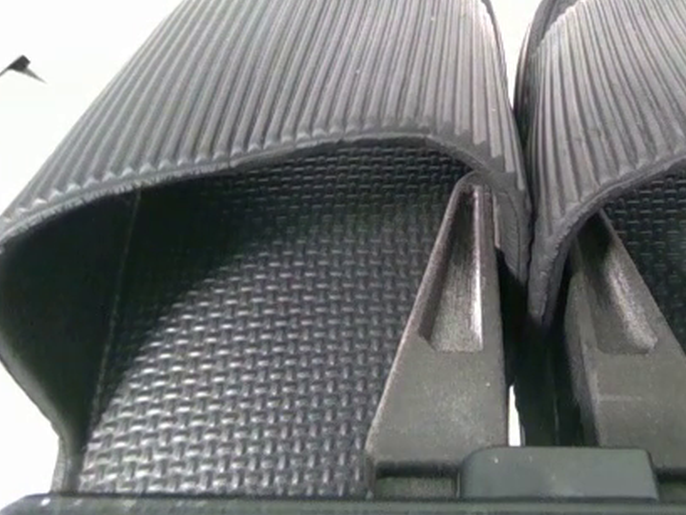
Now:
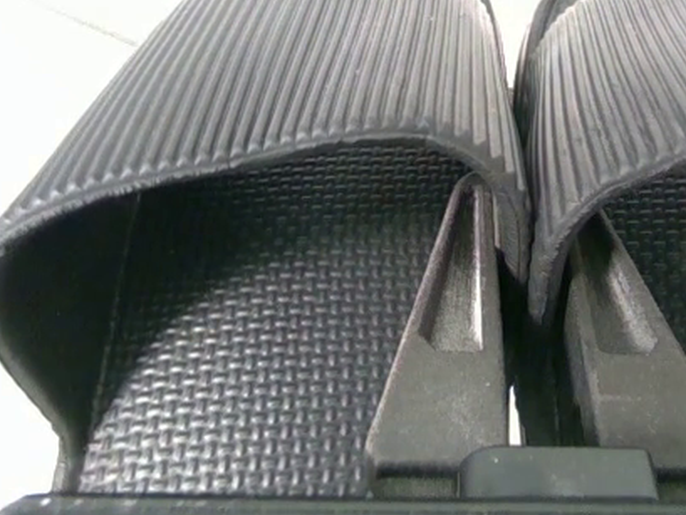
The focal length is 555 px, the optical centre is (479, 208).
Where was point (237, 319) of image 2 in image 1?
moved
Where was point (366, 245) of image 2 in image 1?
moved
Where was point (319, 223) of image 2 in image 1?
moved
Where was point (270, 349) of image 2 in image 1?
moved
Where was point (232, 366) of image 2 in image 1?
moved
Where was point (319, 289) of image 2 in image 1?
moved
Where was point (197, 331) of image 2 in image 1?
moved
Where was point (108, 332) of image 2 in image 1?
on the gripper
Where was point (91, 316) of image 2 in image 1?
on the gripper
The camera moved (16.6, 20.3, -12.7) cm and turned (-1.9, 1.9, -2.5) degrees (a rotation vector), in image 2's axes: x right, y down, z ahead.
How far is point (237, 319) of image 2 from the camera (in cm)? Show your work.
In image 1: it moved, so can't triangulate
Estimated depth ≈ 10.1 cm
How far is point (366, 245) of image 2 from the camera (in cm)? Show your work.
In image 1: it moved, so can't triangulate
Estimated depth ≈ 11.0 cm
